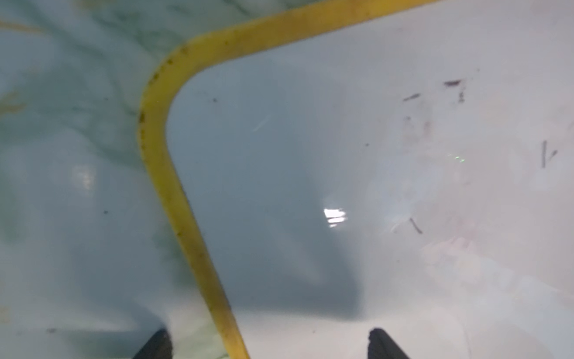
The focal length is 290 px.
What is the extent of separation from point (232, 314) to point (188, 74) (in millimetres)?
71

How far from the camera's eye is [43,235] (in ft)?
0.223

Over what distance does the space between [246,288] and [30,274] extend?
2.31 inches

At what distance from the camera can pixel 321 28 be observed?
0.221 ft

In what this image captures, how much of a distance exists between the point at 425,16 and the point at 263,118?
0.146 ft

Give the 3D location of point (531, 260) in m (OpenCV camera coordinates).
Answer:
(0.095, 0.030, 0.124)

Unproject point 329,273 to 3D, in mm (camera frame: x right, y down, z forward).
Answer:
(14, 29, 99)

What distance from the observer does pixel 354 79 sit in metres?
0.074

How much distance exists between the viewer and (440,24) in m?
0.075

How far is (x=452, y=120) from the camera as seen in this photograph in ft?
0.285

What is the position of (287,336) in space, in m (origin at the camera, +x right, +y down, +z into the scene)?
(0.000, 0.053, 0.106)

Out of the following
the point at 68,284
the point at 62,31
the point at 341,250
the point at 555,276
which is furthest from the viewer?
the point at 555,276

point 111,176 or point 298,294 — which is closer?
point 111,176

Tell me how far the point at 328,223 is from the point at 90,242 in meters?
0.066

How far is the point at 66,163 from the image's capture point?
2.48 inches

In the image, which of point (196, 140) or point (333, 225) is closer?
point (196, 140)

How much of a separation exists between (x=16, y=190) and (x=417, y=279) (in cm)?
12.4

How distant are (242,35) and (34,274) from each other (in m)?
0.077

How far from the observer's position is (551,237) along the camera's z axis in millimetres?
122

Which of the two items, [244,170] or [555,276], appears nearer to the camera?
[244,170]

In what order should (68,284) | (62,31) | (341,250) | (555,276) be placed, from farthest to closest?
(555,276), (341,250), (68,284), (62,31)

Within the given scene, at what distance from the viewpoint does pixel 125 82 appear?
0.197ft

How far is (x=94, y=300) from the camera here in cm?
7.9
